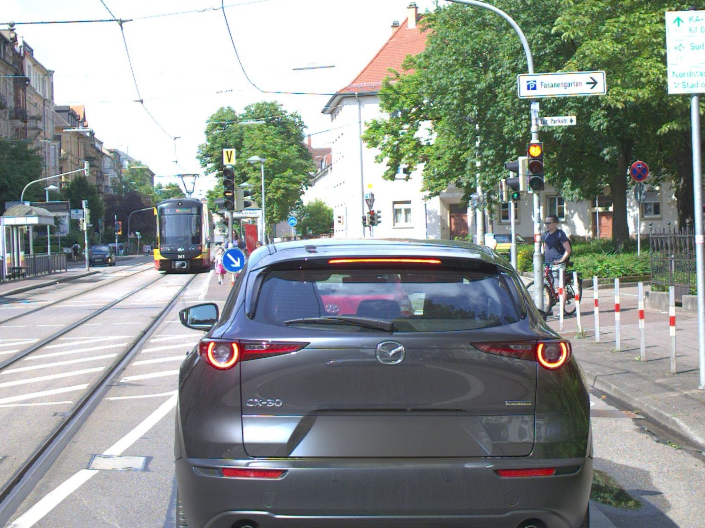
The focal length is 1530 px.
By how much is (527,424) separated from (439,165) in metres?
69.1

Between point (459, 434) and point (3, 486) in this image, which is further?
point (3, 486)

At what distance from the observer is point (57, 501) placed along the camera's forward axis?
8.83 metres

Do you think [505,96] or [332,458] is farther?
[505,96]

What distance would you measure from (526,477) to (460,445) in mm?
330

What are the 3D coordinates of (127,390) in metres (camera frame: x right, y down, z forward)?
(-2.28, 1.27, 15.41)

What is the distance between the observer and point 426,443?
6.08 m

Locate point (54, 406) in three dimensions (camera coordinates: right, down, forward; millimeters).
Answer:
(-2735, 1299, 13982)

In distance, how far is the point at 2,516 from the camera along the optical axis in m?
8.45

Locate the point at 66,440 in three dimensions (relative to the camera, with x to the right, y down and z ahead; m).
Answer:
(-2.20, 1.35, 11.71)

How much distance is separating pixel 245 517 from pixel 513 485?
1.06 meters

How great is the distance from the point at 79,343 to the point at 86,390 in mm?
7186

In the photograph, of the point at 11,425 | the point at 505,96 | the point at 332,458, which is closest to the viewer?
the point at 332,458

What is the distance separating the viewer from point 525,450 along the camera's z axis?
19.8ft

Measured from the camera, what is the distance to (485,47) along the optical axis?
149 ft

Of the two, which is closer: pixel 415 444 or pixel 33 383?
pixel 415 444

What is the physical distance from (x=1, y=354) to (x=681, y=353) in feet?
29.5

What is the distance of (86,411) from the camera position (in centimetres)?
1352

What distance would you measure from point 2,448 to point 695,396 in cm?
639

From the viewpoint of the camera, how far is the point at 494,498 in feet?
19.6

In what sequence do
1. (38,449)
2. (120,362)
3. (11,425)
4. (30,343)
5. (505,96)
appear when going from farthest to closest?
(505,96), (30,343), (120,362), (11,425), (38,449)

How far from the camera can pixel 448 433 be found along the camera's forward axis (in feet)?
20.3

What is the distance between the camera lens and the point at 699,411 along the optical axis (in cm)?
1303
